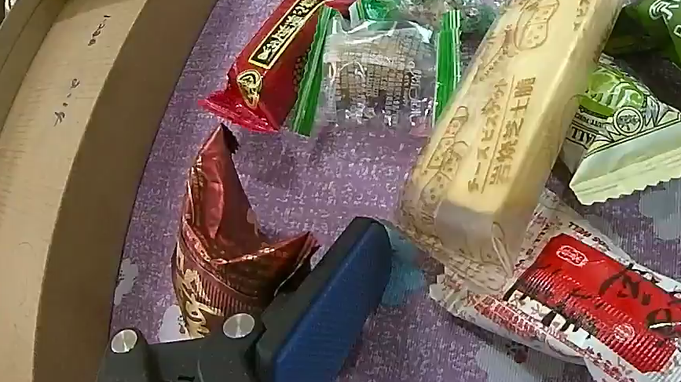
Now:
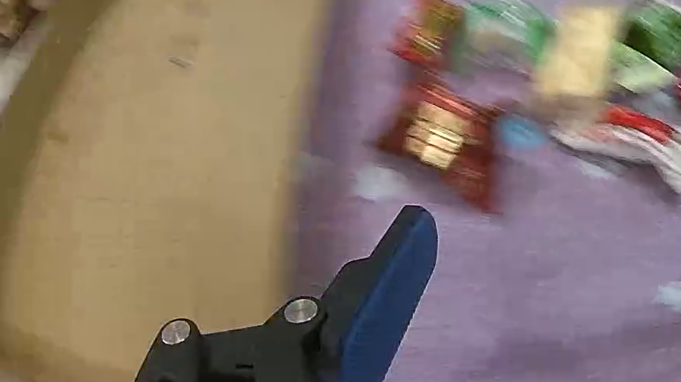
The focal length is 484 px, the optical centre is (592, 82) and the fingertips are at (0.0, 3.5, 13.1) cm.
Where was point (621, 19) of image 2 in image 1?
[615, 11]
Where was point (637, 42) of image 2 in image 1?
[650, 62]
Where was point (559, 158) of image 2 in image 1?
[439, 340]
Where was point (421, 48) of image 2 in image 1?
[244, 98]
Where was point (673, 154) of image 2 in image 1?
out of view
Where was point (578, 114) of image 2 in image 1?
[474, 256]
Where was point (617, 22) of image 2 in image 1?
[605, 19]
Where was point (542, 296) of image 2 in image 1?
out of view
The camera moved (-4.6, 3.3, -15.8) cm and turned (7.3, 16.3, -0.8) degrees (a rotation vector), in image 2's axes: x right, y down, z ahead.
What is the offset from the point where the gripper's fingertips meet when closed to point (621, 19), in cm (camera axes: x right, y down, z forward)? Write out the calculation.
Match in image 1: (615, 11)
Lens distortion: small
Without the rotation = (615, 11) rotated by (-7.3, -16.3, 0.8) degrees = (476, 72)
Parallax in x = 476 - 621 = -145 px
Pixels from centre = 476 - 592 = -116 px
Depth = (focal length × move right - pixels from centre × move ahead) / parallax = (484 × (-4.6) - (-116) × (-15.8)) / (-145) = (-2226.4 - 1832.8) / (-145) = -4059.2 / (-145) = 28.0 cm
Right of the camera = (x - centre x) × depth / focal length = (621 - 592) × 28.0 / 484 = 1.7 cm
Down from the camera = (y - centre y) × depth / focal length = (19 - 82) × 28.0 / 484 = -3.6 cm
From the fingertips = (right, down, depth) - fingertips = (1.7, -3.6, 28.0) - (0.0, 3.5, 13.1) = (1.7, -7.1, 14.9) cm
Would closing now pinch that exact spot? no
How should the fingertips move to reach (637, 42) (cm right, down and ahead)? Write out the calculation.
Match in image 1: (650, 62)
Lens distortion: small
Without the rotation = (650, 62) rotated by (-7.3, -16.3, 0.8) degrees = (511, 124)
Parallax in x = 511 - 637 = -126 px
Pixels from centre = 511 - 592 = -81 px
Depth = (focal length × move right - pixels from centre × move ahead) / parallax = (484 × (-4.6) - (-81) × (-15.8)) / (-126) = (-2226.4 - 1279.8) / (-126) = -3506.2 / (-126) = 27.8 cm
Right of the camera = (x - centre x) × depth / focal length = (637 - 592) × 27.8 / 484 = 2.6 cm
Down from the camera = (y - centre y) × depth / focal length = (42 - 82) × 27.8 / 484 = -2.3 cm
From the fingertips = (right, down, depth) - fingertips = (2.6, -2.3, 27.8) - (0.0, 3.5, 13.1) = (2.6, -5.8, 14.7) cm
Would closing now pinch that exact spot? no
